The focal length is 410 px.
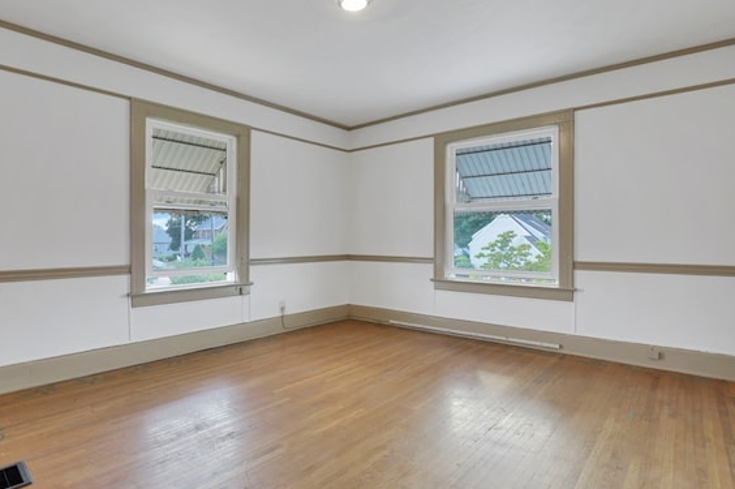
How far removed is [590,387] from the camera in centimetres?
321

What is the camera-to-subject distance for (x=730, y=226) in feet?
11.0

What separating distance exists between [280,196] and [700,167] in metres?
4.22

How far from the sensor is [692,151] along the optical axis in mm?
3506

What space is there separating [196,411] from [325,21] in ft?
9.67

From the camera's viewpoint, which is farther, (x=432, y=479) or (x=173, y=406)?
(x=173, y=406)

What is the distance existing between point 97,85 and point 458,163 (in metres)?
3.79

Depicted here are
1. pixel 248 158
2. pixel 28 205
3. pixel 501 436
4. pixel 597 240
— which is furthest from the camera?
pixel 248 158

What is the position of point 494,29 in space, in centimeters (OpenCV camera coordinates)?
(98, -167, 319)

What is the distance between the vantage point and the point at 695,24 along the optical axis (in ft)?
10.3

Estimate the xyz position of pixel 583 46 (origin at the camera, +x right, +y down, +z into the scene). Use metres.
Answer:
(1.83, -1.68, 3.49)

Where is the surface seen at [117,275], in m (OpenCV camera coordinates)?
(-2.25, 0.28, 3.68)

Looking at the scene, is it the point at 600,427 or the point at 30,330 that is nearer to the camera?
the point at 600,427

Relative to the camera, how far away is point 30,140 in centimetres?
320

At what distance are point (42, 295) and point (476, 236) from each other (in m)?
4.25

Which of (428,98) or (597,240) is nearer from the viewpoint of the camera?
(597,240)

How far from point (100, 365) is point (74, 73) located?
2482 millimetres

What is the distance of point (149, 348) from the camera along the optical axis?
3.86 m

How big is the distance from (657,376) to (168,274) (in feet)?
14.9

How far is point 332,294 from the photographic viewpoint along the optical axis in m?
5.82

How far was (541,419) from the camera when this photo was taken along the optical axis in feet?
8.72

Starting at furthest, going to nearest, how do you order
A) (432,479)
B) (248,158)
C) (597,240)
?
(248,158), (597,240), (432,479)

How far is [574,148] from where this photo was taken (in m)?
4.12
